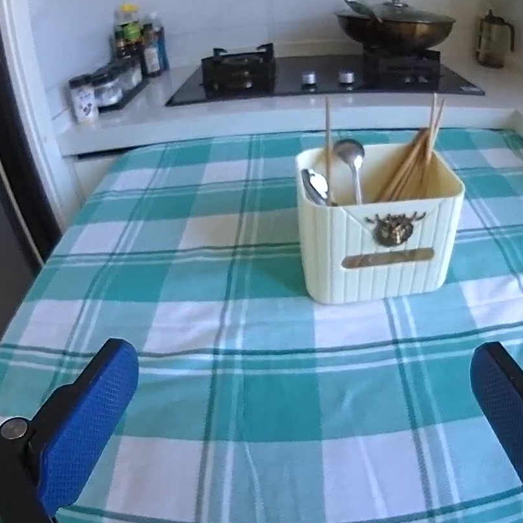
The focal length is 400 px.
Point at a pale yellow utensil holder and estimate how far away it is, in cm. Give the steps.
Position in the image: (375, 250)
Opposite edges: (299, 228), (459, 216)
Size in the image = sqrt((459 - 299)^2 + (228 - 216)^2) = 160 px
Real size ≈ 15.9 cm
Depth = focal length * real size / size in the image = 400 * 15.9 / 160 = 39.8 cm
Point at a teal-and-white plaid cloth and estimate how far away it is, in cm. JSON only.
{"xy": [303, 445], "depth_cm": 29.3}
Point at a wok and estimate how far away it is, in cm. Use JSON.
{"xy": [393, 26], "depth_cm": 82.6}
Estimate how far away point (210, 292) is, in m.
0.44
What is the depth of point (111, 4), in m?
0.98
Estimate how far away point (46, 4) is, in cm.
65.0
